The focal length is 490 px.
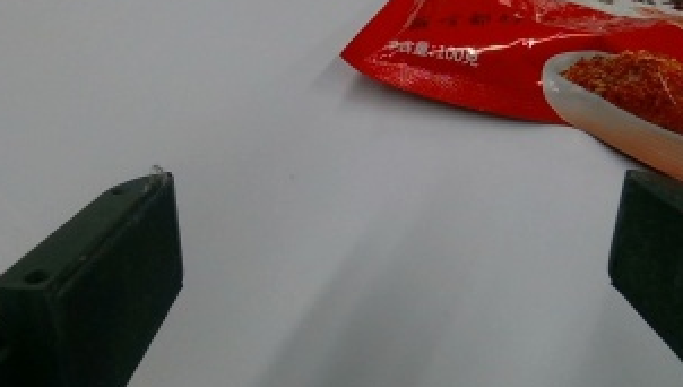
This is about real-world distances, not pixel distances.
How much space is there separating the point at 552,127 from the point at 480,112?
2.7cm

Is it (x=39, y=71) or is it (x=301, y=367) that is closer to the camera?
(x=301, y=367)

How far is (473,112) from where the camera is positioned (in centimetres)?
18.8

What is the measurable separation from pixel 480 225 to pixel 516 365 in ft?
0.15

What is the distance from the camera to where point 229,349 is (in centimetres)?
14.8

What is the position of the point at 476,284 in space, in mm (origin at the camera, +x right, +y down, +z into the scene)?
(41, 28, 153)

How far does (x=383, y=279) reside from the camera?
156 mm

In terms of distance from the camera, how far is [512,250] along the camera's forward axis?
0.517 ft

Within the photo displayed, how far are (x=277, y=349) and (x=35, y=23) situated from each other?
8.09 inches

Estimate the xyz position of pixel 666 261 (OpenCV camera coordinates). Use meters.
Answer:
(0.055, 0.012, 0.084)

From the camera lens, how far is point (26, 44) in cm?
22.8

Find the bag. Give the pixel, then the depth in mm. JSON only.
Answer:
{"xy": [632, 30], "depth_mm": 168}

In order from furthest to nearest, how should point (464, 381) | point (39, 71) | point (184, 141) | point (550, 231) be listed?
point (39, 71), point (184, 141), point (550, 231), point (464, 381)

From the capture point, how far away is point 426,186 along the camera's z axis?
0.17m

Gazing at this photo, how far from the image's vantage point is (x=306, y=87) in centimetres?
20.1

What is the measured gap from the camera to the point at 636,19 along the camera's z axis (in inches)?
7.13

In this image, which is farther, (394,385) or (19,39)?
(19,39)

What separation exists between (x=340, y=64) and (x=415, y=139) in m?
0.05
